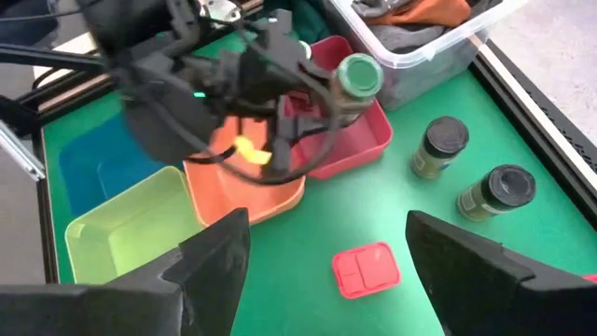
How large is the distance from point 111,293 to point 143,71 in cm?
20.7

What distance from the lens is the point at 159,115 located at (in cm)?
22.2

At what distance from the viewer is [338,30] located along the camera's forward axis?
1.465ft

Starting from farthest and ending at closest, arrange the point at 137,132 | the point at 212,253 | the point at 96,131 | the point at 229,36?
the point at 229,36 > the point at 96,131 > the point at 137,132 > the point at 212,253

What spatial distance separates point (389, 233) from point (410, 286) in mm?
70

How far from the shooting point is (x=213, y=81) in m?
0.274

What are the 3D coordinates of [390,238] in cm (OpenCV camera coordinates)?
(12.1, 9.3, 40.8)

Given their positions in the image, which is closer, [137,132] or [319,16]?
[137,132]

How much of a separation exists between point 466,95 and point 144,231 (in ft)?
1.760

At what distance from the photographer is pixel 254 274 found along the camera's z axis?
0.424 m

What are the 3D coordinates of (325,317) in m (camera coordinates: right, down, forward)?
(0.033, 0.191, 0.392)

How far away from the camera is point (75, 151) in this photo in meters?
0.489

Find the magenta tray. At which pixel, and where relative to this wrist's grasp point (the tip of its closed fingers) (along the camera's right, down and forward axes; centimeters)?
[359,140], offset (7.8, -6.2, 34.6)

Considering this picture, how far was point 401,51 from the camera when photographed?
1.132 ft

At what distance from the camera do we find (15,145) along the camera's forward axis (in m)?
0.516

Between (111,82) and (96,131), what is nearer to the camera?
(96,131)

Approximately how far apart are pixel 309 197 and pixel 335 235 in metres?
0.067

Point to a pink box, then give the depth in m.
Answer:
(365, 269), 0.322 m

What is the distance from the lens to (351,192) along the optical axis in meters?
0.436
